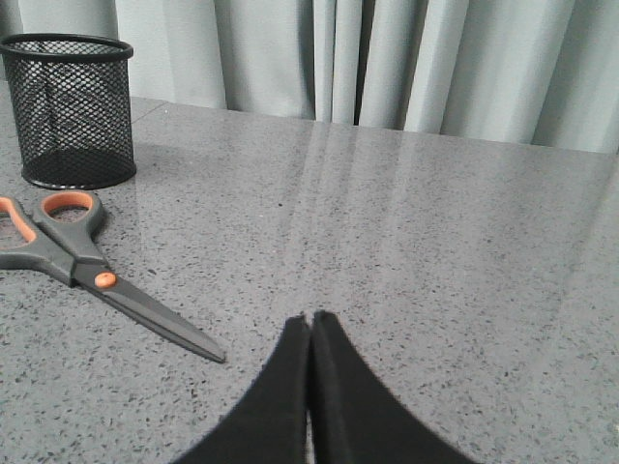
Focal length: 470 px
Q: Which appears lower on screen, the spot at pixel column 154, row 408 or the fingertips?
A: the spot at pixel column 154, row 408
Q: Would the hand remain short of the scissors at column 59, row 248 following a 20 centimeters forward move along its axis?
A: no
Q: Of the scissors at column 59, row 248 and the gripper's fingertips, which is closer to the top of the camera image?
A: the scissors at column 59, row 248
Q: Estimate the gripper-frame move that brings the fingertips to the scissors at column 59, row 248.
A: left: 13.9 centimeters, then down: 3.6 centimeters, then forward: 14.6 centimeters
